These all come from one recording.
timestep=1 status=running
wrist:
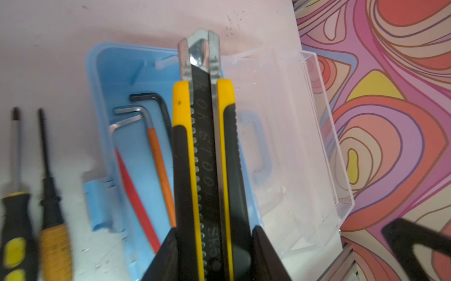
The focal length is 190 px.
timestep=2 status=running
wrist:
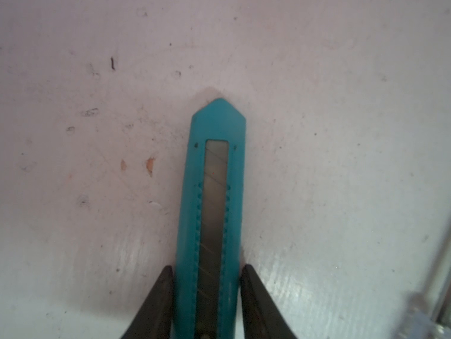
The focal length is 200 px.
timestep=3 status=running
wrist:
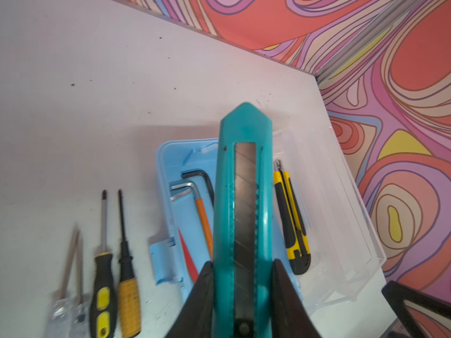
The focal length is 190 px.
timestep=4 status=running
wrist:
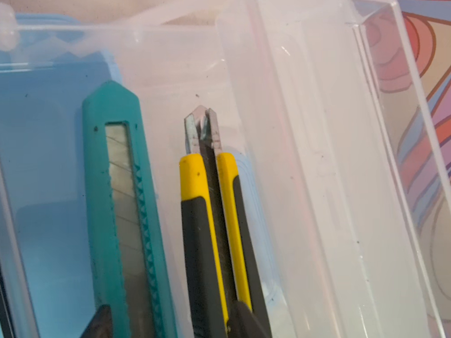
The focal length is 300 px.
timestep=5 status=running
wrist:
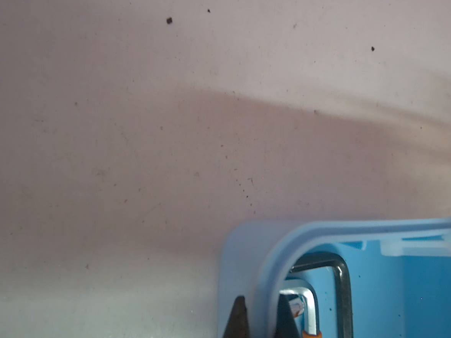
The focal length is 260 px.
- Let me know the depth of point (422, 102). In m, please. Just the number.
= 0.199
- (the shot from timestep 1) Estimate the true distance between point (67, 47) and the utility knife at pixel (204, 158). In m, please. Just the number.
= 0.228
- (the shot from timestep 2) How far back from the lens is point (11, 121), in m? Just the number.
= 0.081
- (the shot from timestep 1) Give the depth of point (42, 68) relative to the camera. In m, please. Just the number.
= 0.177
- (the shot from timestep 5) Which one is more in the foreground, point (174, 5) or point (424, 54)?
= point (174, 5)
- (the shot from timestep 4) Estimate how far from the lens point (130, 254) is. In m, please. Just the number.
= 0.111
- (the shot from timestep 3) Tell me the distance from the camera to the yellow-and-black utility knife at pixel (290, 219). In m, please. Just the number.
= 0.279
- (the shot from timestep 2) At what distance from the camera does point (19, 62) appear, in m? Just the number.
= 0.080
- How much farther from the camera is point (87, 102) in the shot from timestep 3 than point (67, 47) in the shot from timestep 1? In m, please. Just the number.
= 0.097
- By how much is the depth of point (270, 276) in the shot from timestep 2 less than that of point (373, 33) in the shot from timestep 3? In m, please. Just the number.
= 0.439
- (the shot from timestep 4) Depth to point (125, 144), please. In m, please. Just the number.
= 0.116
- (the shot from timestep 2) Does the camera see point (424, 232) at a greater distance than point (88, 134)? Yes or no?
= Yes.
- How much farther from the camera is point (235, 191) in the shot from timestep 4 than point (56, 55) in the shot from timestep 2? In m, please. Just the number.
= 0.062
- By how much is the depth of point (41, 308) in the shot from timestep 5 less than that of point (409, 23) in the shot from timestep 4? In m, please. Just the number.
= 0.363
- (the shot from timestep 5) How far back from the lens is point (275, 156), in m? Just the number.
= 0.158
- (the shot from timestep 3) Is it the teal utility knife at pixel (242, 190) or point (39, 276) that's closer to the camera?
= teal utility knife at pixel (242, 190)
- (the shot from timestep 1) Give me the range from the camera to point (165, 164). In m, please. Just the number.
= 0.247
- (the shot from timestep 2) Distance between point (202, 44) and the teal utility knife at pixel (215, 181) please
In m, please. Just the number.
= 0.058
